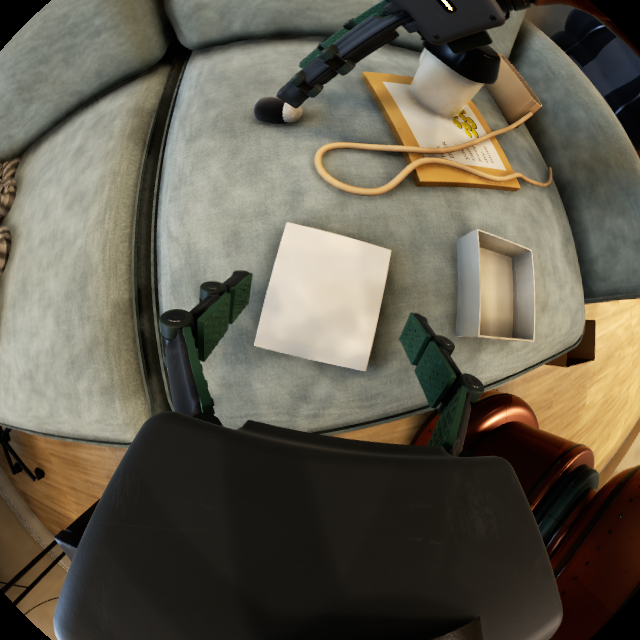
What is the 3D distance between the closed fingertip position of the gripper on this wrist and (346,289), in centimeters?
5.4

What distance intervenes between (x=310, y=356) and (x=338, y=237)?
0.355ft

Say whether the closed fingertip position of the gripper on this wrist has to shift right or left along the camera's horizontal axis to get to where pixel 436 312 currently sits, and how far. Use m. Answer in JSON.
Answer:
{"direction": "right", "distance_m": 0.112}

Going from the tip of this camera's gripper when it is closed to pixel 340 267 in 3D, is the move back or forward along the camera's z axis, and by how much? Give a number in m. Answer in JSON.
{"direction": "forward", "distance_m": 0.047}

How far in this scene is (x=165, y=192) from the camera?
230mm

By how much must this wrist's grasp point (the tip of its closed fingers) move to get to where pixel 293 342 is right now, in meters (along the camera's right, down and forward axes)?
(-0.029, 0.024, 0.041)

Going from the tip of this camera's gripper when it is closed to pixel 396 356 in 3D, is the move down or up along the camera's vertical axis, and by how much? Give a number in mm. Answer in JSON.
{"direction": "down", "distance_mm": 40}

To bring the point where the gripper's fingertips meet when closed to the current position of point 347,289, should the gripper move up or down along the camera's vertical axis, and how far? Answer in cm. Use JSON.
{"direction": "up", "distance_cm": 2.2}

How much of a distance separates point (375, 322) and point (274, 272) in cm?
9.8

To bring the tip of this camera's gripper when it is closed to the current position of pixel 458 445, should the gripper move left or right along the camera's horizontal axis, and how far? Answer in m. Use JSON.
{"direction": "right", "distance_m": 0.046}

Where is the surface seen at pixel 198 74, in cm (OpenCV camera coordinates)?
(-19.4, -39.2, 22.9)

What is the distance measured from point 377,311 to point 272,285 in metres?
0.094

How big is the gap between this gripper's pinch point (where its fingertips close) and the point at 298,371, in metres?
0.084

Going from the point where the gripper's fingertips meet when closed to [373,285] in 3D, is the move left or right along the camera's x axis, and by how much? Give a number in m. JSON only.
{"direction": "right", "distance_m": 0.041}

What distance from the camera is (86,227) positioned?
0.211 meters

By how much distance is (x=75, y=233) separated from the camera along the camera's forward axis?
0.681 feet

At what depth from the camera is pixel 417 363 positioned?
0.159m

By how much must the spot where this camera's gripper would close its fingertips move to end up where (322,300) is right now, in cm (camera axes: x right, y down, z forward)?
(-0.5, -1.2, 4.4)

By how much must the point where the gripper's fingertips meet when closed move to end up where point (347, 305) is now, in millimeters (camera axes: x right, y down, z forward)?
(17, -8, 46)

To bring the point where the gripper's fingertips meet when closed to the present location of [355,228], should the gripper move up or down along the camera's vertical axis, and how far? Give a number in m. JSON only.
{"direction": "up", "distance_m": 0.085}
